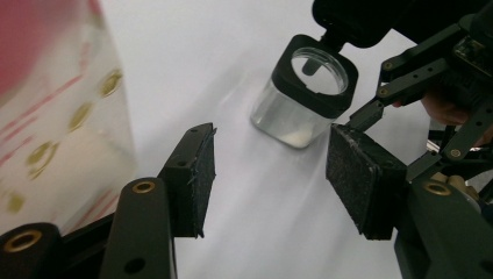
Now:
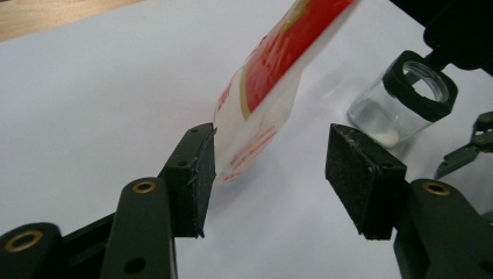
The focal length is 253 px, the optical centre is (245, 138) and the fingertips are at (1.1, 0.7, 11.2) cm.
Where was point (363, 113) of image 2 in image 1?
[268, 114]
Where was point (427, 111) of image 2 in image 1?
[325, 108]
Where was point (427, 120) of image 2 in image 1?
[327, 118]
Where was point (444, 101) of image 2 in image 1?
[343, 92]
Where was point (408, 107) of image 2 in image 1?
[306, 106]
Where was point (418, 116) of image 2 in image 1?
[317, 115]
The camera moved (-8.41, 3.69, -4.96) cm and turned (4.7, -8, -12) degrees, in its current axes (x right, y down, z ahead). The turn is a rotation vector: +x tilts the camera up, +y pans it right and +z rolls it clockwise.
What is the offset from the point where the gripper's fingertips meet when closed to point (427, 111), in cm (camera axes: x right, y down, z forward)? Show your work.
In image 1: (325, 108)
Lens distortion: small
Corrected for the turn = (325, 108) rotated by (-4.7, 8, 12) degrees = (368, 150)
Parallax in x = 368 - 427 = -59 px
Pixels from centre = 368 - 245 = 123 px
Depth = (focal length × move right - pixels from centre × move ahead) / parallax = (253 × (-8.41) - 123 × (-4.96)) / (-59) = (-2127.73 - (-610.08)) / (-59) = -1517.65 / (-59) = 25.7 cm
Right of the camera ≈ 18.7 cm
Down from the camera ≈ -2.9 cm
Offset = (right, down, depth) - fingertips = (18.7, -2.9, 25.7) - (1.1, 0.7, 11.2) = (17.6, -3.6, 14.5) cm
Would the fingertips close on that exact spot? no
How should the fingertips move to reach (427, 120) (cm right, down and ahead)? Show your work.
In image 1: (327, 118)
Lens distortion: small
Corrected for the turn = (327, 118) rotated by (-4.7, 8, 12) degrees = (368, 160)
Parallax in x = 368 - 427 = -59 px
Pixels from centre = 368 - 245 = 123 px
Depth = (focal length × move right - pixels from centre × move ahead) / parallax = (253 × (-8.41) - 123 × (-4.96)) / (-59) = (-2127.73 - (-610.08)) / (-59) = -1517.65 / (-59) = 25.7 cm
Right of the camera ≈ 18.7 cm
Down from the camera ≈ -1.9 cm
Offset = (right, down, depth) - fingertips = (18.7, -1.9, 25.7) - (1.1, 0.7, 11.2) = (17.6, -2.6, 14.5) cm
Would the fingertips close on that exact spot? no
